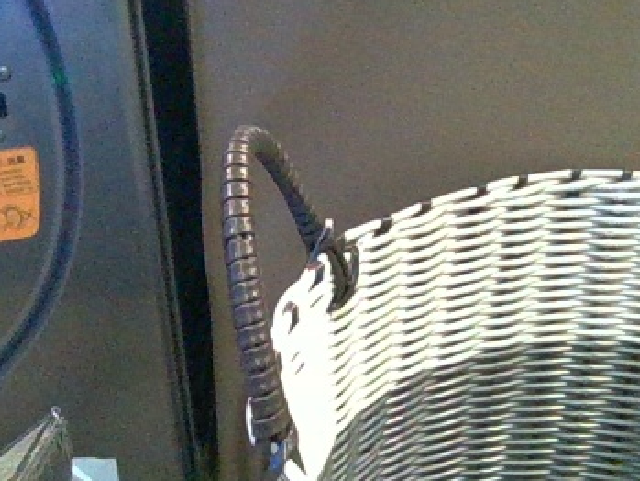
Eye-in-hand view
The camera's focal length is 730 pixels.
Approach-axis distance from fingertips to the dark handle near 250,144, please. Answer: 0.160 metres
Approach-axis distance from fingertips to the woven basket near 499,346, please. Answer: 0.293 metres
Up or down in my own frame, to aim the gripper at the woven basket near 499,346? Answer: down
